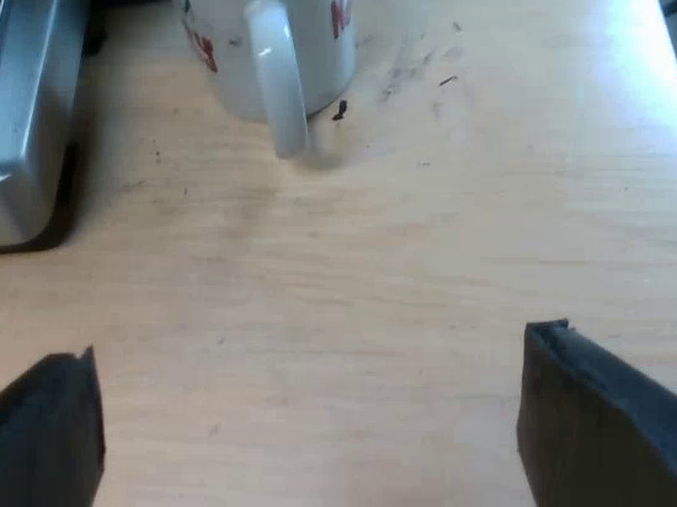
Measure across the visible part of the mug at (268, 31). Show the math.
True size ≈ 8.0 cm
Edges: (190, 40), (354, 23)
Size in pixels = sqrt((354 - 190)^2 + (40 - 23)^2) = 165 px
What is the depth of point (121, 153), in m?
0.387
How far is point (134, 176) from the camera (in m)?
0.378
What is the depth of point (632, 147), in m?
0.349
